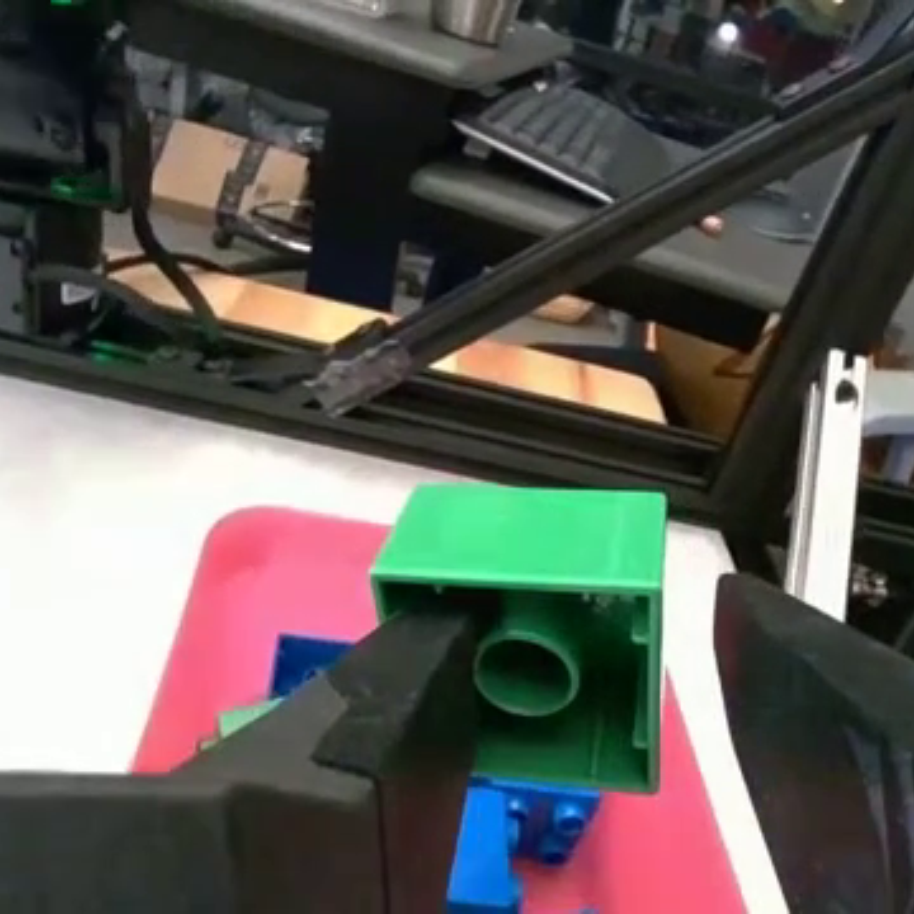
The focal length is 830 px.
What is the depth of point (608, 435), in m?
0.446
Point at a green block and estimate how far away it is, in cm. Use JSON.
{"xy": [539, 557], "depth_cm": 9.3}
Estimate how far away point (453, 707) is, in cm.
8.1
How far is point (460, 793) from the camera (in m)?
0.087
